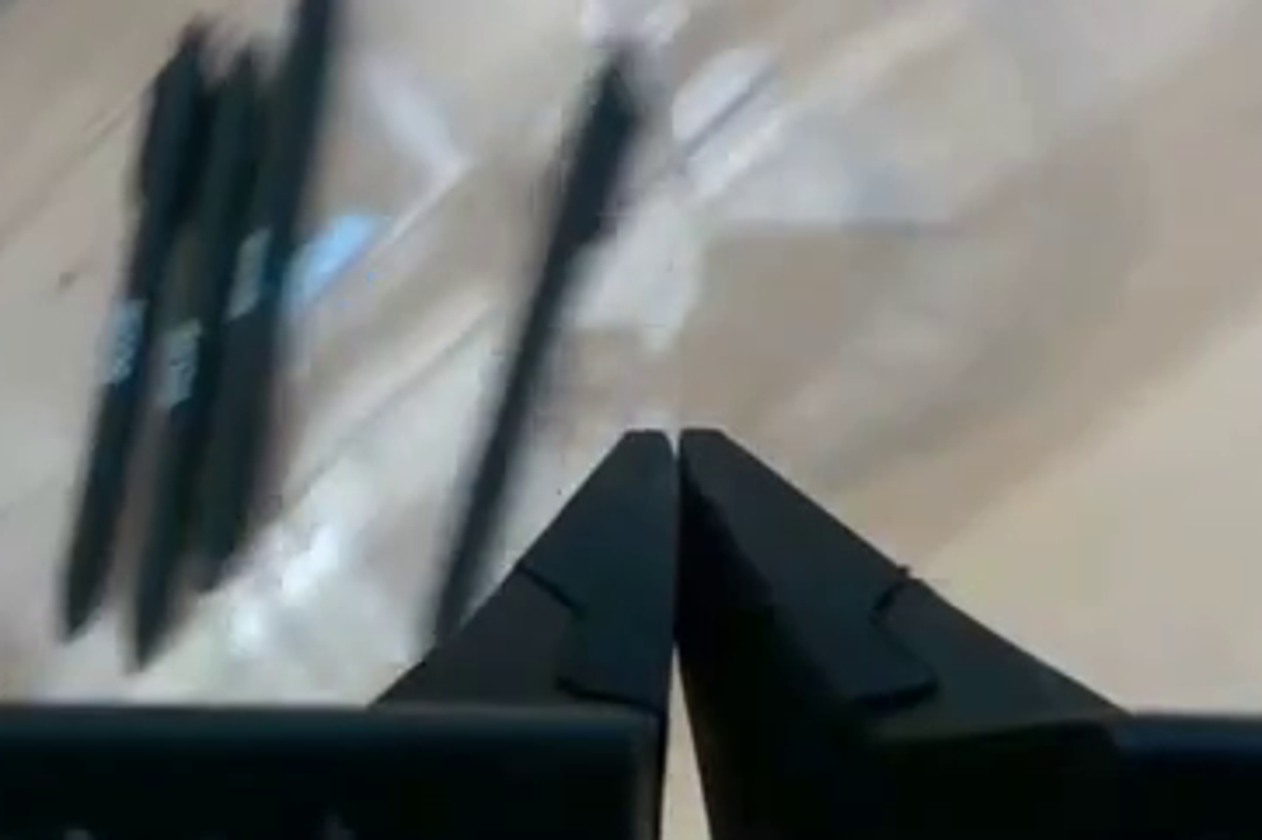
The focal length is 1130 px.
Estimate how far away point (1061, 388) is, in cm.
23.1
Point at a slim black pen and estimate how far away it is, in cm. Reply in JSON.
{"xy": [179, 116], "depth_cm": 26.0}
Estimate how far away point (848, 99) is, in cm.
23.8
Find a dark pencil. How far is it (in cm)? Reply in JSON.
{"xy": [231, 162], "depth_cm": 26.0}
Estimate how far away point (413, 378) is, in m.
0.26
